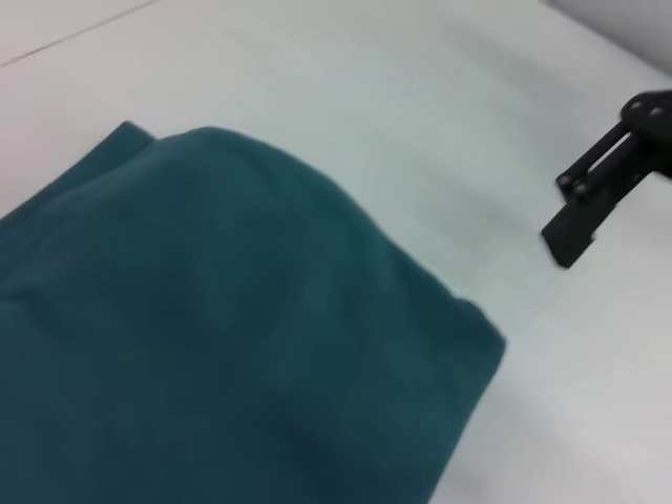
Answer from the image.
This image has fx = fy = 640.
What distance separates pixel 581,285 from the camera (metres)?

0.417 metres

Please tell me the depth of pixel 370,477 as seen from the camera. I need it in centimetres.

25.0 centimetres

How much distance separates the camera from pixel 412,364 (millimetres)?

288 millimetres

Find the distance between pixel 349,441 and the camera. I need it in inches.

10.1 inches

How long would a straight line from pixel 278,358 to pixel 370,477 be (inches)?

2.3 inches

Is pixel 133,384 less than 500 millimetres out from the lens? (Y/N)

Y

